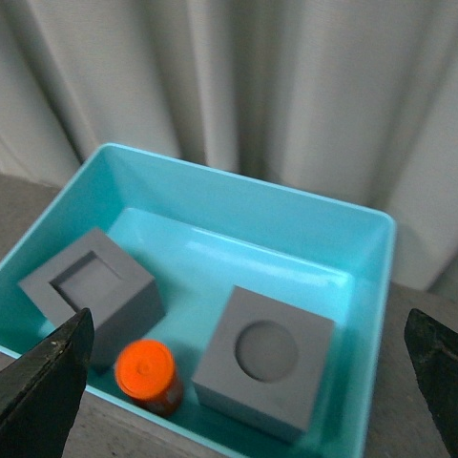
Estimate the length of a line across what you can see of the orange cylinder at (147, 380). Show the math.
Actual span ≈ 4.3 cm
Edge pixels: (131, 397), (172, 356)
Span in pixels = √((172 - 131)² + (397 - 356)²) = 58 px
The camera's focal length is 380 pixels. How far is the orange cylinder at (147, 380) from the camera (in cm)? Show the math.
Depth = focal length × actual span / span in pixels = 380 × 4.3 / 58 = 28.2 cm
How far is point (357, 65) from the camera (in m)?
0.274
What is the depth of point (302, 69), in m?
0.292
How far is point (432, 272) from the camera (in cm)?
39.4
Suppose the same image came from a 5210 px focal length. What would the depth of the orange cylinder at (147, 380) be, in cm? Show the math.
Depth = focal length × actual span / span in pixels = 5210 × 4.3 / 58 = 386.3 cm
